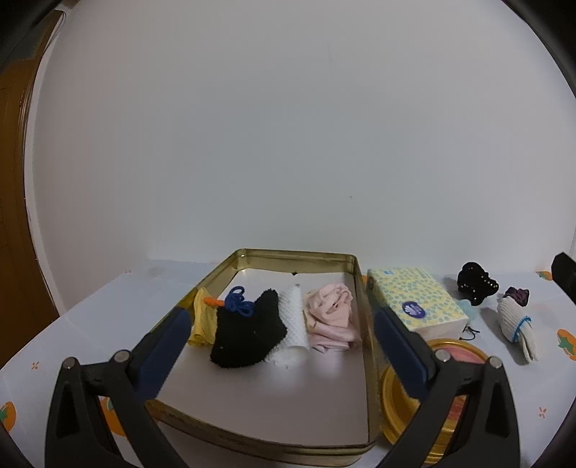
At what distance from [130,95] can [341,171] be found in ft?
1.58

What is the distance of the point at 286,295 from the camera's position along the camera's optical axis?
0.25 m

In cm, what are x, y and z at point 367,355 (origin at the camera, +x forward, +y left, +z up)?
(17.7, -7.8, -10.4)

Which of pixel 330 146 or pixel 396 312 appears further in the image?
pixel 330 146

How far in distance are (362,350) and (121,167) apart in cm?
56.4

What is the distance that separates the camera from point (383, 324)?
0.298ft

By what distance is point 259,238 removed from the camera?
1.280ft

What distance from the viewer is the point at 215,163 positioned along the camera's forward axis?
0.35 metres

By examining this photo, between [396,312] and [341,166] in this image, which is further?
[341,166]

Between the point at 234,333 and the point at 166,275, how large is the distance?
0.25 metres

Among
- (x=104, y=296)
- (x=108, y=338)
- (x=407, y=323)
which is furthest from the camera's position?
(x=104, y=296)

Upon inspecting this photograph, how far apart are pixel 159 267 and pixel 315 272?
31.2cm

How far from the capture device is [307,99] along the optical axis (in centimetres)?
29.1

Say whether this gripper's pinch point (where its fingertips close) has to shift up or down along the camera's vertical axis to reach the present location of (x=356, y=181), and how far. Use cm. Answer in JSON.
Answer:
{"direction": "up", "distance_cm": 13.3}

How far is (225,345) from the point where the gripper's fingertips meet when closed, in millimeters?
95

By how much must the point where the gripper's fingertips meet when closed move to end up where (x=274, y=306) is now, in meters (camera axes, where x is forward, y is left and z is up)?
(0.099, 0.009, -0.031)

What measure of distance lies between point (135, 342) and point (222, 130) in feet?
1.13

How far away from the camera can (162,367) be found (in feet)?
0.22

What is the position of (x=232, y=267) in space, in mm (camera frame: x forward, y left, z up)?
(344, 81, -38)

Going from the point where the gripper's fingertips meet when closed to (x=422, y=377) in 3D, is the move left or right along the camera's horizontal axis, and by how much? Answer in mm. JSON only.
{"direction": "right", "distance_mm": 48}

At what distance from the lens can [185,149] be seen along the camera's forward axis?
0.35m

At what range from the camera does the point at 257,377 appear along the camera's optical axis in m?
0.17

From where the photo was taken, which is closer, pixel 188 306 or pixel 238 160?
pixel 188 306

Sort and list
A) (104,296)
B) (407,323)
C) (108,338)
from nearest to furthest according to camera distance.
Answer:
(407,323)
(108,338)
(104,296)

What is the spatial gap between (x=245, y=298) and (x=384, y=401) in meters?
0.22

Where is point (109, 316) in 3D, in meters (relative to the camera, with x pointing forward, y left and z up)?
(0.242, 0.260, -0.109)

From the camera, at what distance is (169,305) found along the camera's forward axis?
0.926 feet
